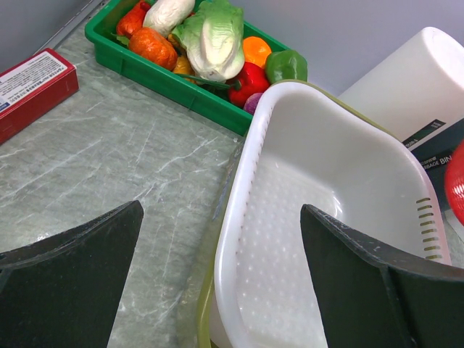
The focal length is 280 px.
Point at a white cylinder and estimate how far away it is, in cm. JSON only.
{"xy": [413, 90], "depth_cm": 45.1}
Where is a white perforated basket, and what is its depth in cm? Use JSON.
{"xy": [312, 152], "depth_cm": 45.6}
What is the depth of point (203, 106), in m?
0.482
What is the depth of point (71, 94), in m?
0.420
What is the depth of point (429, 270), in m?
0.064
